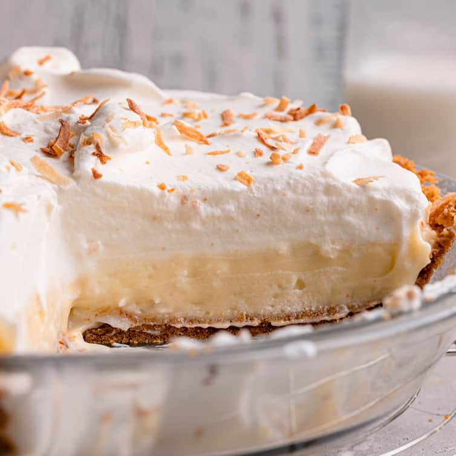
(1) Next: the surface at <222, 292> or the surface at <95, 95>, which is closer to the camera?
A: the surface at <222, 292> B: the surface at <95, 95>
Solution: A
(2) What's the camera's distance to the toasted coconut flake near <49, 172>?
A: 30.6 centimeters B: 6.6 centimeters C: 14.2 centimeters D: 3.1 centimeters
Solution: A
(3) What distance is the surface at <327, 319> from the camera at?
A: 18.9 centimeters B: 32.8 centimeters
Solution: B
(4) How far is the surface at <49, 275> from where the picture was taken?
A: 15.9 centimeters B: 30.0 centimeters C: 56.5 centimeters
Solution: B
